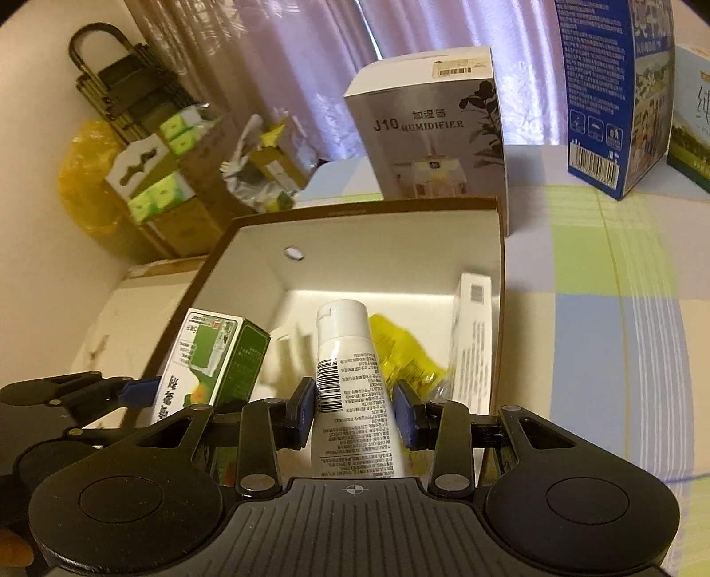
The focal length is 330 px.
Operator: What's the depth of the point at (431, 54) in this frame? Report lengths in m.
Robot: Approximately 0.243 m.
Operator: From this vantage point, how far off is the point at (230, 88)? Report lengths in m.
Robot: Approximately 1.247 m.
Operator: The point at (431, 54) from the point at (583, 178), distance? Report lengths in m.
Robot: Approximately 0.250 m.
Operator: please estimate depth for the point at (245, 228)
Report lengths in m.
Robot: Approximately 0.306 m.
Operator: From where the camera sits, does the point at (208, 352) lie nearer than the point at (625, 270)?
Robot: Yes.
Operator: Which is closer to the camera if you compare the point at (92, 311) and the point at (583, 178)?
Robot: The point at (583, 178).
